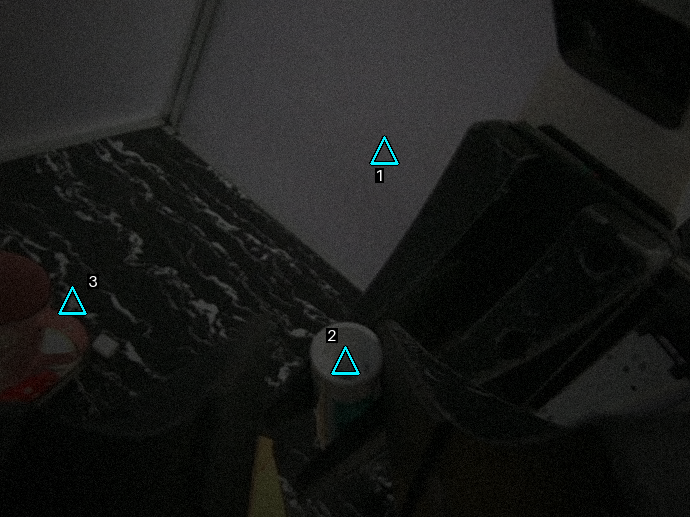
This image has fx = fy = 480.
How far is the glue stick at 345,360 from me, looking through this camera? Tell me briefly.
13.3 cm from the camera.

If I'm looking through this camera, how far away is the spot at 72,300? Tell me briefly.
About 56.9 cm from the camera.

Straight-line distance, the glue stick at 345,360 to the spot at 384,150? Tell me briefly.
The distance is about 71.7 cm.

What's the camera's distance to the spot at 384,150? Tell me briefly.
I'd say 81.6 cm.

